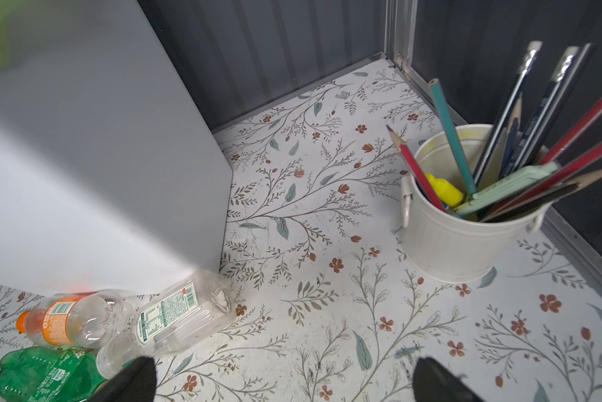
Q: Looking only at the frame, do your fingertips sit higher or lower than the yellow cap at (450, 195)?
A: Lower
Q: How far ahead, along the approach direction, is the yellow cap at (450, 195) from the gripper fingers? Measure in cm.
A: 15.8 centimetres
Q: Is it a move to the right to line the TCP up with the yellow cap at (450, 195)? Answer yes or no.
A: Yes
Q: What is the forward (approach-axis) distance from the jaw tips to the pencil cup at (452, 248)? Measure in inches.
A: 4.8 inches
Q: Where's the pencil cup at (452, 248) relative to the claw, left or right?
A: Right
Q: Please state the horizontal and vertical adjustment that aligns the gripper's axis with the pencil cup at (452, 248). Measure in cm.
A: Right: 14.1 centimetres; down: 3.0 centimetres
